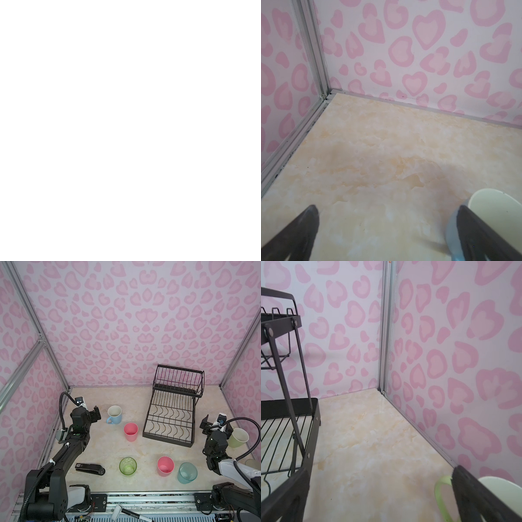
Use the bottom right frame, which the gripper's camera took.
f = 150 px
<question>How would the gripper need to translate, in its own coordinates, for its tips to touch the pale green mug located at (515, 500)? Report lengths in centimeters. Answer in a sentence.</question>
<answer>The fingertips will meet the pale green mug located at (515, 500) after a gripper-frame move of 15.8 cm to the right, 9.4 cm down and 3.8 cm forward.</answer>
